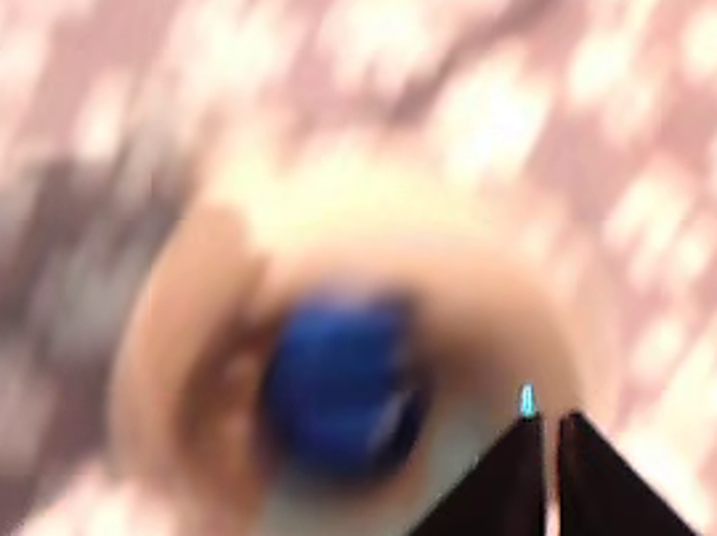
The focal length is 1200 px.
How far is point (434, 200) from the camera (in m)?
0.223
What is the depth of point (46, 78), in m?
0.300
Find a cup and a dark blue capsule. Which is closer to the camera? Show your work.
Cup: at (173, 314), depth ≈ 20.7 cm
Dark blue capsule: at (349, 386), depth ≈ 23.2 cm
Compare the depths: 20.7 < 23.2
Closer: cup
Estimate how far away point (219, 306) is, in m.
0.224
